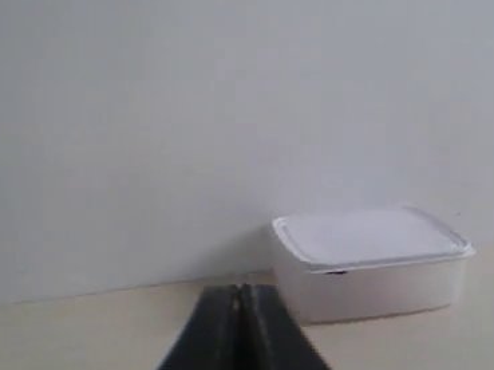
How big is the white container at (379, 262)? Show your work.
Physical span ≈ 19.5 cm
Edge pixels: (275, 272), (472, 254)
Apparent span = √((472 − 275)² + (272 − 254)²) = 198 px
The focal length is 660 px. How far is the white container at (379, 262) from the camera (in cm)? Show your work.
Depth = focal length × physical span / apparent span = 660 × 19.5 / 198 = 65.0 cm
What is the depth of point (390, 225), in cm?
70.3
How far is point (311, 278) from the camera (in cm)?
62.0
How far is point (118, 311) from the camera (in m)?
0.656
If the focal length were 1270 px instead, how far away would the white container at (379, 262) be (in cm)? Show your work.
Depth = focal length × physical span / apparent span = 1270 × 19.5 / 198 = 125.1 cm
